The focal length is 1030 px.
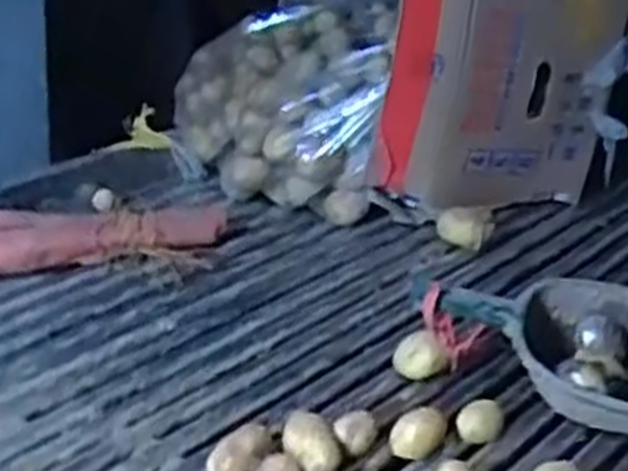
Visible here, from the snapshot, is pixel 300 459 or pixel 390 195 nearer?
pixel 300 459

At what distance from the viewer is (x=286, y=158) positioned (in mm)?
1087

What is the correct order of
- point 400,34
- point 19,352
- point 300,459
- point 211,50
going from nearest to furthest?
point 300,459, point 19,352, point 400,34, point 211,50

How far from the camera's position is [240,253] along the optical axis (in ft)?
3.562

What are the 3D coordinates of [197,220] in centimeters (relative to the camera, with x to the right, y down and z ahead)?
(-12.3, -1.7, 112.1)

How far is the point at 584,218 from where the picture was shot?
118.2 cm

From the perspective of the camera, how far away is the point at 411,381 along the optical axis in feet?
2.818

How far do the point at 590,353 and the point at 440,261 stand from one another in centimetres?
28.3

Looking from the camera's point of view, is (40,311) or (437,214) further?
(437,214)

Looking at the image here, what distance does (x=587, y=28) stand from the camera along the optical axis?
1.082 m

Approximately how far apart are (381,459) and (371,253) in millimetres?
358

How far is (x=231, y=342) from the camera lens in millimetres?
936

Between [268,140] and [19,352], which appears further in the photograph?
[268,140]

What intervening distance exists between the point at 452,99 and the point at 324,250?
0.691ft

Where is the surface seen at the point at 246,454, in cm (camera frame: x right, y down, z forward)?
(-4.5, 14.8, 72.1)

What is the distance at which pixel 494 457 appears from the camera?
2.510ft

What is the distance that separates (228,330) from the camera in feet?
3.112

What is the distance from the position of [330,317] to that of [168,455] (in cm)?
23.5

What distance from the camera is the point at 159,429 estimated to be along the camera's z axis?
0.811 metres

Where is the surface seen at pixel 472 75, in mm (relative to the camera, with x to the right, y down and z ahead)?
(167, -168, 1066)

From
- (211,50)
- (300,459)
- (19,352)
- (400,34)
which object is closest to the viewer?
(300,459)

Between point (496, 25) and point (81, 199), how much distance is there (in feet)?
1.630

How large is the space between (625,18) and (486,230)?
280mm
